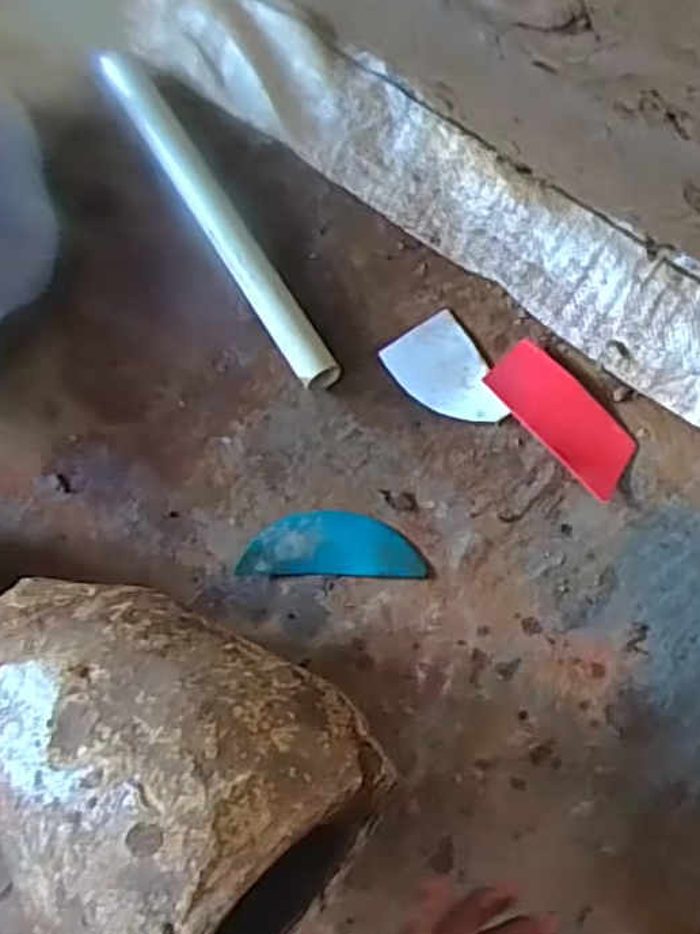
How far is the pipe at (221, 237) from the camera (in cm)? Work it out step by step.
Edge pixels: (109, 51), (329, 387)
Real span ≈ 26.4 cm
Span in pixels = √((329 - 109)² + (387 - 51)²) = 402 px
Focal length ≈ 810 px
Distance from the camera = focal length · real span / span in pixels = 810 · 26.4 / 402 = 53.2 cm
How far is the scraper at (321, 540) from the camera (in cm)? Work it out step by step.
Edge pixels: (236, 566), (431, 568)
Real span ≈ 12.7 cm
Span in pixels = √((431 - 236)² + (568 - 566)²) = 195 px
Distance from the camera = focal length · real span / span in pixels = 810 · 12.7 / 195 = 52.8 cm
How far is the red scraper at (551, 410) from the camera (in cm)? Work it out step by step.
Edge pixels: (503, 356), (623, 476)
Real span ≈ 10.8 cm
Span in pixels = √((623 - 503)² + (476 - 356)²) = 170 px
Distance from the camera = focal length · real span / span in pixels = 810 · 10.8 / 170 = 51.5 cm
